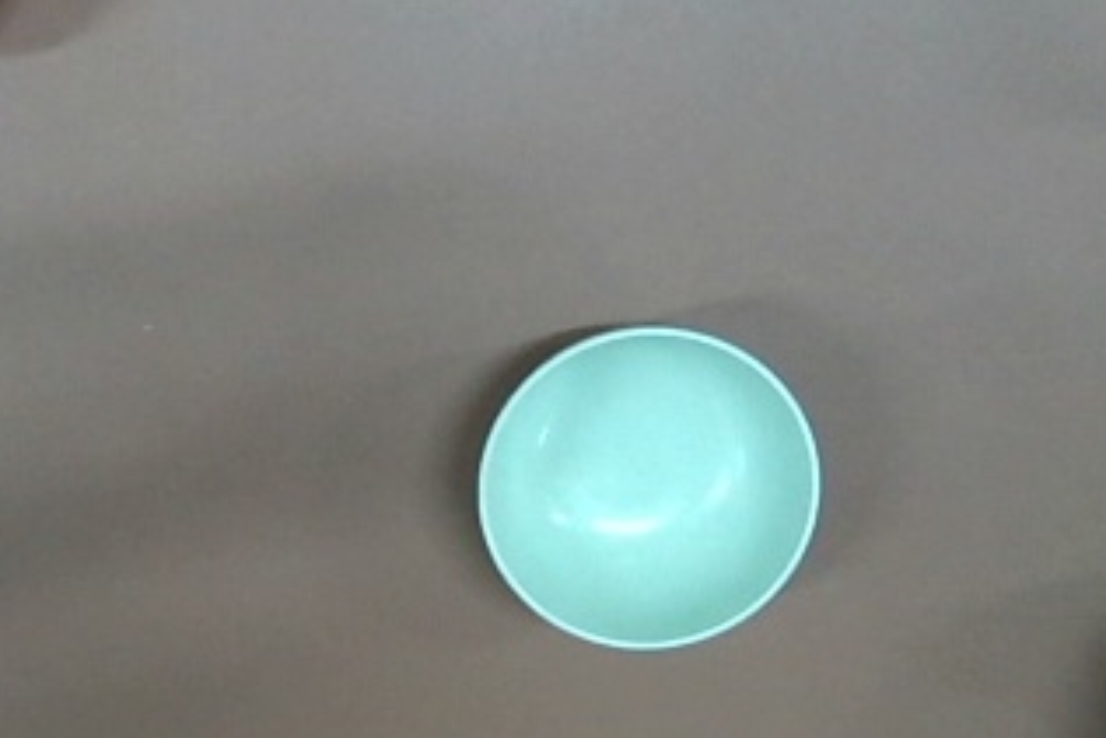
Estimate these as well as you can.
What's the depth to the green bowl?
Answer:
58.2 cm.
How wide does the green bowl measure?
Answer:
13.8 cm.
